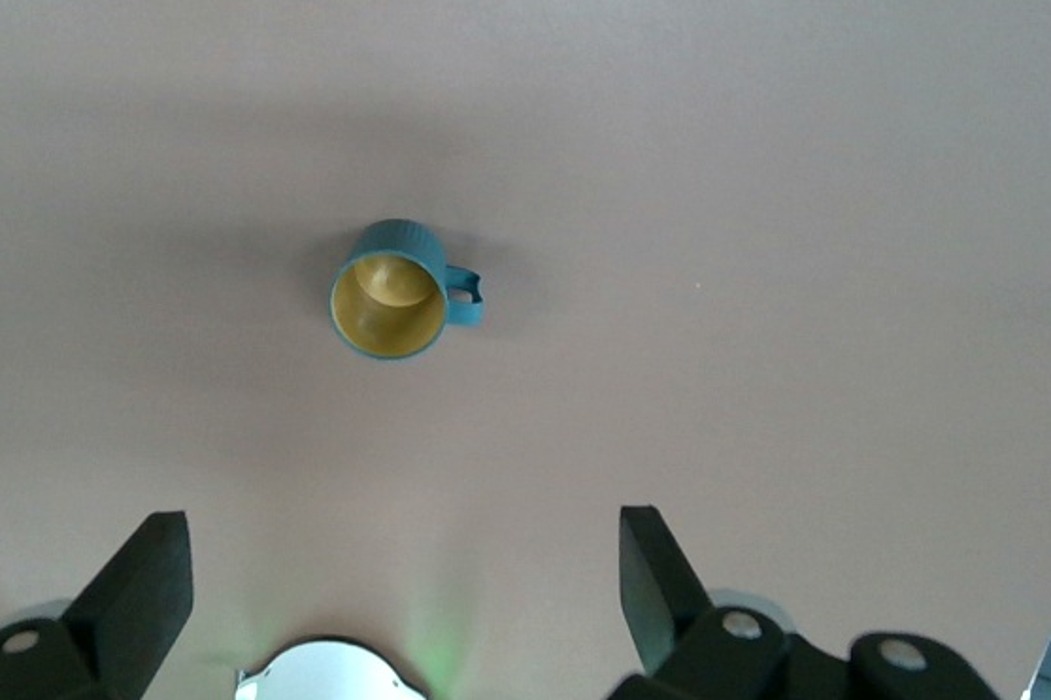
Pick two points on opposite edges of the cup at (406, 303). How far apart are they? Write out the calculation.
Real size ≈ 8.6 cm
Edges: (351, 250), (438, 334)
Size in pixels = sqrt((438 - 351)^2 + (334 - 250)^2) = 121 px
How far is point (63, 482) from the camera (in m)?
0.660
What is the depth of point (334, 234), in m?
0.582
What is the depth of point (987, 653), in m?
0.683
